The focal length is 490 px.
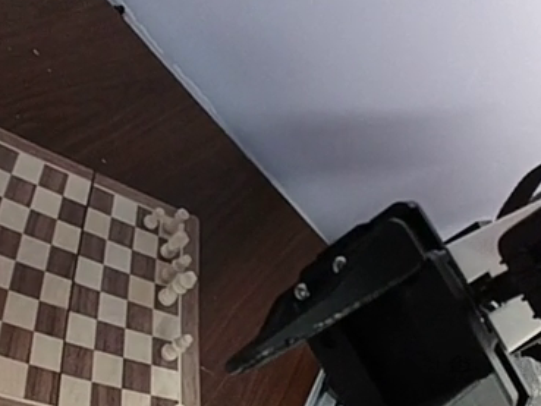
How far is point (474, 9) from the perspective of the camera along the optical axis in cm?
61.9

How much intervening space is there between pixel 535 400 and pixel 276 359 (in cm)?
64.3

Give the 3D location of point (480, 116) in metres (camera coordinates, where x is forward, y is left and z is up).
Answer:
(0.677, -0.308, 0.129)

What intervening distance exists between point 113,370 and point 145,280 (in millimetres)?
110

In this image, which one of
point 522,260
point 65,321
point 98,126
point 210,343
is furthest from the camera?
point 98,126

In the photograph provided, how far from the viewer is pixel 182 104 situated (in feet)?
2.479

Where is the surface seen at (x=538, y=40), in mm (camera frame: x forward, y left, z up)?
(598, -373, 232)

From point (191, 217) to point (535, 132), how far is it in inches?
19.87

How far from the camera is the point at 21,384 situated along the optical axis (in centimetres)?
35.2

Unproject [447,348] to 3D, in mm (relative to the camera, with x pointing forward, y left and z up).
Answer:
(170, -65, -54)

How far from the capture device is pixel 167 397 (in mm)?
437

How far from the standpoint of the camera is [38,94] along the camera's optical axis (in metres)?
0.567

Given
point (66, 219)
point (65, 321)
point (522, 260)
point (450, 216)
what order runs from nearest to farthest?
point (522, 260) → point (65, 321) → point (66, 219) → point (450, 216)

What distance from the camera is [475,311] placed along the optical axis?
179mm

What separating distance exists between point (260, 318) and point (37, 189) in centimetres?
31.0

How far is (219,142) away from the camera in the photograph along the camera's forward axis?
769 mm

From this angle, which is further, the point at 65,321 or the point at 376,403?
the point at 65,321

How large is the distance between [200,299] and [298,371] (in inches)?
6.20

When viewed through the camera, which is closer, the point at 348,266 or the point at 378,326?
the point at 348,266

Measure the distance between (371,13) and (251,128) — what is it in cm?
28.2

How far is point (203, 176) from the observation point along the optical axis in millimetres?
696

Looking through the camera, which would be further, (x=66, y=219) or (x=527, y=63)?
(x=527, y=63)

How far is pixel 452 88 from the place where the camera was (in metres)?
0.679
